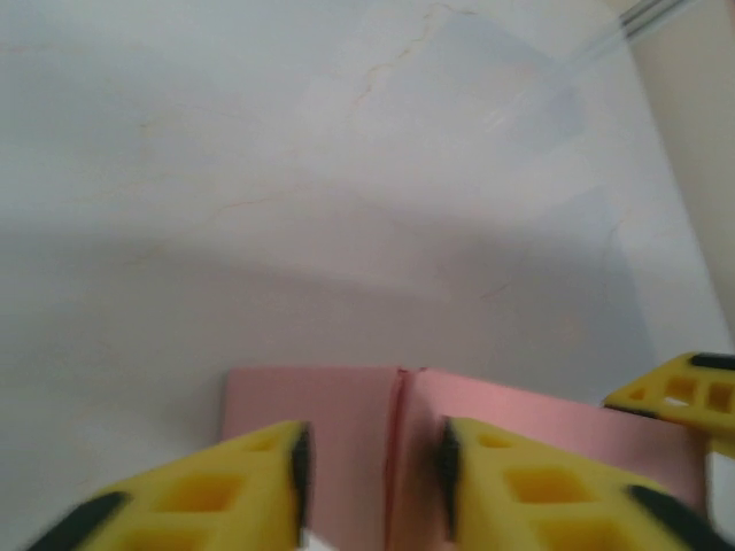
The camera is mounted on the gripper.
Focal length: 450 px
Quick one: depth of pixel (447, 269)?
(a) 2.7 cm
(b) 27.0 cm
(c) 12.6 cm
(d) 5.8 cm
b
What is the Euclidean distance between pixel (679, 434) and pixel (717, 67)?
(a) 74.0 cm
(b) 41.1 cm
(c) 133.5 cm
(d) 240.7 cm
a
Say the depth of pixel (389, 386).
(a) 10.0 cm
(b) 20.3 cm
a
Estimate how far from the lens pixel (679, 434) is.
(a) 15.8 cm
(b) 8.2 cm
a
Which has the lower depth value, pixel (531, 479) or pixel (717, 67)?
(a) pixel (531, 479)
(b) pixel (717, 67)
a
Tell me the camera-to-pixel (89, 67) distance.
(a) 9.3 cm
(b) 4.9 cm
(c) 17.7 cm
c
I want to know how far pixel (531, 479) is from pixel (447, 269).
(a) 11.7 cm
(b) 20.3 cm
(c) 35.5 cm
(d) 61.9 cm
b
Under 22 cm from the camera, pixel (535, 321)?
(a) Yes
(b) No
b
